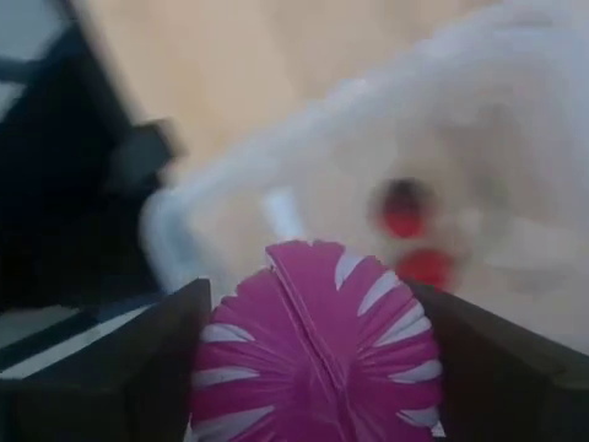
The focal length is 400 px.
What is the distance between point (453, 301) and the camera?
0.306 feet

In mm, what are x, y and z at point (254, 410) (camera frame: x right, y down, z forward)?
(-8, 36, 74)

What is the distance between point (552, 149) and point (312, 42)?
103 millimetres

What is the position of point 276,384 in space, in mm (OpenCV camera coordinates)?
(-3, 31, 75)

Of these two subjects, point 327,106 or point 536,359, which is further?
point 327,106

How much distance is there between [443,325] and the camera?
0.09 metres

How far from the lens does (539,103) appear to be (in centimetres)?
14.4

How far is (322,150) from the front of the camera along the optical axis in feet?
0.61

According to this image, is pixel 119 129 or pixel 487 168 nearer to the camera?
pixel 487 168

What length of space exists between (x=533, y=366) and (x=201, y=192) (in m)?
0.19

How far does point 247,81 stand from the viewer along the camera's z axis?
194 mm

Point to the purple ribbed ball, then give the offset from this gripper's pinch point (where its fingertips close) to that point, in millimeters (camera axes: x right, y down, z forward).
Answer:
(317, 325), offset (0, 2, -31)

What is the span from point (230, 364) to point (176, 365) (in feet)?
0.04

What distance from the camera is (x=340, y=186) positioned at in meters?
0.19

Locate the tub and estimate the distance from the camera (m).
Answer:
(523, 146), 0.150 m

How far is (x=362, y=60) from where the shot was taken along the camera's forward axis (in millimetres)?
166

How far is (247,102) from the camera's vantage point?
0.647 ft

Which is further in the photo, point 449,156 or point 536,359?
point 449,156

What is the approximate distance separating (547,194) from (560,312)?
49mm
